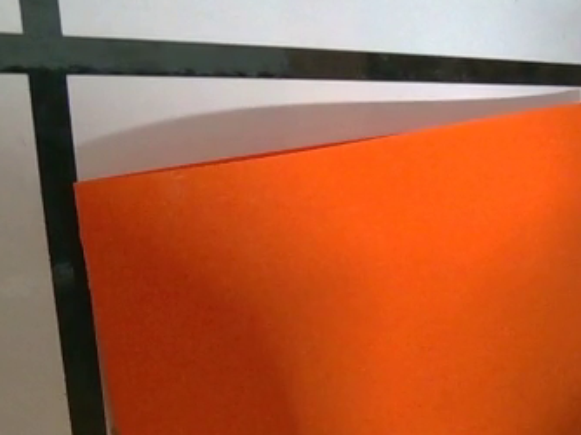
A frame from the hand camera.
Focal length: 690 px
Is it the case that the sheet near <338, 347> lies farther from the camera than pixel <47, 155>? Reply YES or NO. YES.
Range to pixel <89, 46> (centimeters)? Depth: 7.6 cm.
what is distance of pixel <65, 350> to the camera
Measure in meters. 0.074 m or so.
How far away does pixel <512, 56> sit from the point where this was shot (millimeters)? Close to 116 mm.
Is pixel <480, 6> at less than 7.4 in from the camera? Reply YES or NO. YES.
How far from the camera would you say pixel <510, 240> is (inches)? Somewhere near 4.6 in.
